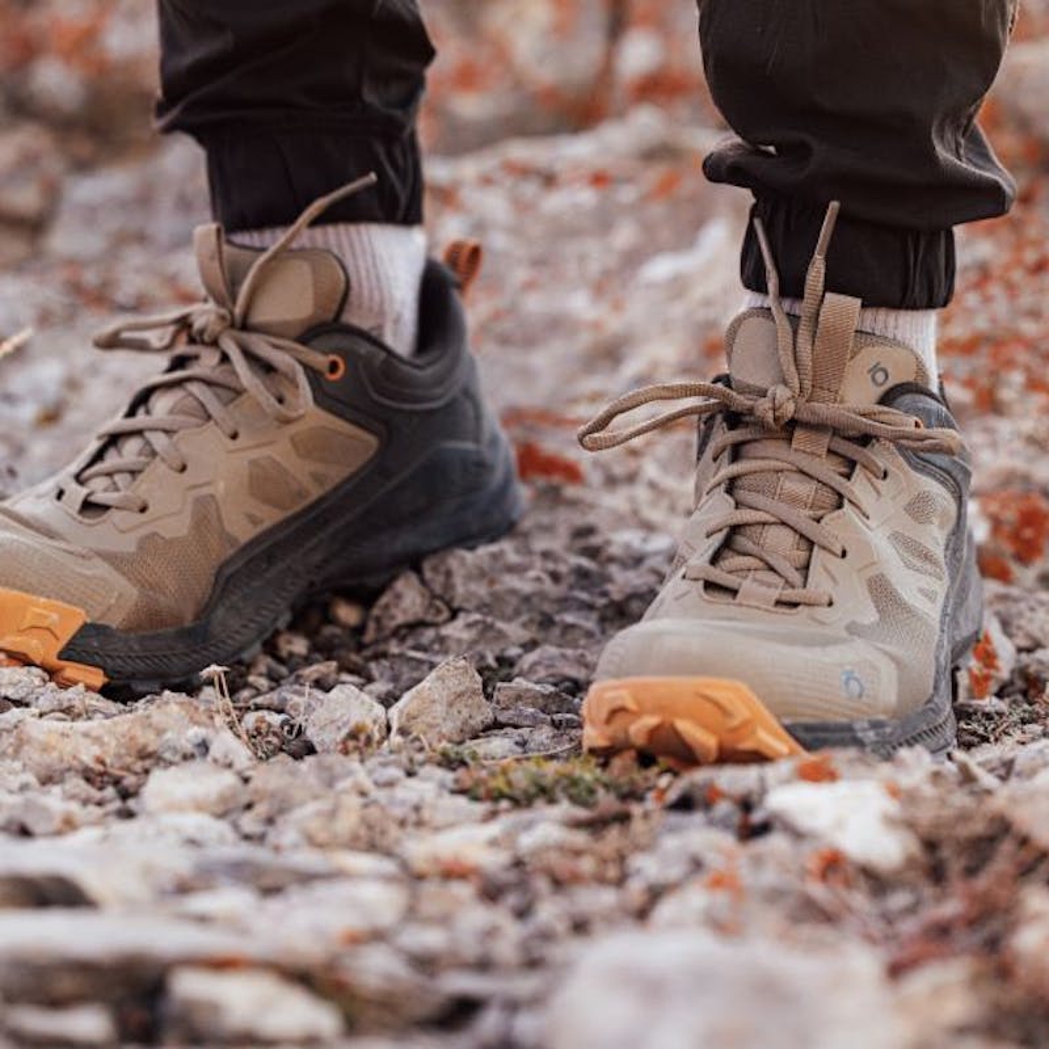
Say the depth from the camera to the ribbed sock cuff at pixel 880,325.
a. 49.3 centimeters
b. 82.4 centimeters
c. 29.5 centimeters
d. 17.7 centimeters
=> b
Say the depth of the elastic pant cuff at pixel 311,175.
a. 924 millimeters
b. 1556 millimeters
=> a
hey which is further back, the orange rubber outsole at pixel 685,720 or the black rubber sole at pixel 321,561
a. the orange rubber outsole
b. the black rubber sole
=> b
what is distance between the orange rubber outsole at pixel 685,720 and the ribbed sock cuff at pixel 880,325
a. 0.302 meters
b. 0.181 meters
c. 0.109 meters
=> b
